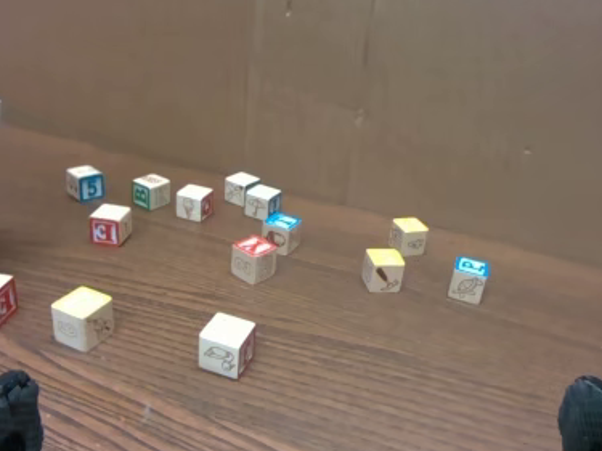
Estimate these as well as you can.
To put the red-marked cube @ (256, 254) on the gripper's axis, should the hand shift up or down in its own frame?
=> Go down.
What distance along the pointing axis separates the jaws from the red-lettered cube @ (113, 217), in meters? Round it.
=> Close to 0.37m.
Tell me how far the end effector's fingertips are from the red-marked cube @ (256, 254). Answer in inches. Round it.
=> About 15in straight-line.
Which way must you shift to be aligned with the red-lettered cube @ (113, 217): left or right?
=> That's left.
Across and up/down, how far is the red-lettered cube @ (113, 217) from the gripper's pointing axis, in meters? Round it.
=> Move 0.19m left and 0.14m down.
